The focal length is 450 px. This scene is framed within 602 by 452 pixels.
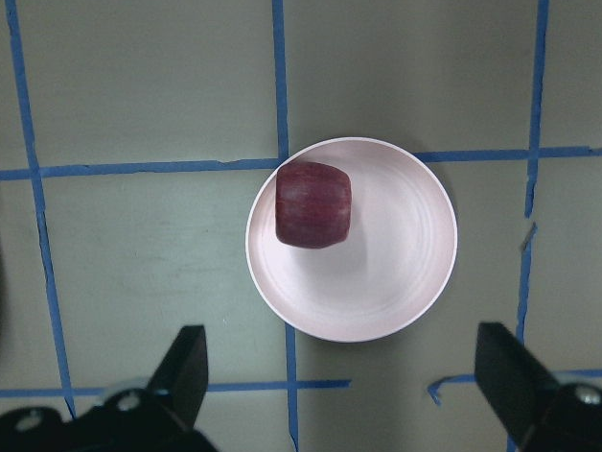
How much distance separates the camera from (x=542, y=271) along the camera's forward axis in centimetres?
45.0

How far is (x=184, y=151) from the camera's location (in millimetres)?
427

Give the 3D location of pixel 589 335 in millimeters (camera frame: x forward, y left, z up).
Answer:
(464, -302, -115)

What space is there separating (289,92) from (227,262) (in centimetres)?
17.5

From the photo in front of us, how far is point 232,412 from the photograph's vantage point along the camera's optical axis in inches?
19.10

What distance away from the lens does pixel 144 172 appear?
432 millimetres

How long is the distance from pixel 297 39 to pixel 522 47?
206 millimetres

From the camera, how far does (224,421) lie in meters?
0.487

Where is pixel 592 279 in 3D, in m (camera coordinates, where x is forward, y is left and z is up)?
(0.451, -0.298, -0.055)

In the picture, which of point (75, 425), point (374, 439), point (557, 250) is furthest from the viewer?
point (374, 439)

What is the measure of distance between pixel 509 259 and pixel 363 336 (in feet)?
0.543

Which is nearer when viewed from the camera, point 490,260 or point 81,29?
point 81,29

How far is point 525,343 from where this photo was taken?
0.466m

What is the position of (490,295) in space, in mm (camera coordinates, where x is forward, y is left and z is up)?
(455, -194, -71)

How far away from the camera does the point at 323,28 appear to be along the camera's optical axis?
40.4 cm

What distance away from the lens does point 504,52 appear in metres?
0.407

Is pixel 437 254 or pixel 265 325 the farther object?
pixel 265 325

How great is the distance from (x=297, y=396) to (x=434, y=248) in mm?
215

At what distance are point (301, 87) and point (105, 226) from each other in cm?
23.3

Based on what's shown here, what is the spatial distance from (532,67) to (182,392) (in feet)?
1.395

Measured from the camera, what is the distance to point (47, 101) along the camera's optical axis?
0.419 meters

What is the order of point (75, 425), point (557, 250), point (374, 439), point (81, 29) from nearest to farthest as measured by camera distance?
point (75, 425) → point (81, 29) → point (557, 250) → point (374, 439)

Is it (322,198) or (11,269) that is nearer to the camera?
(322,198)
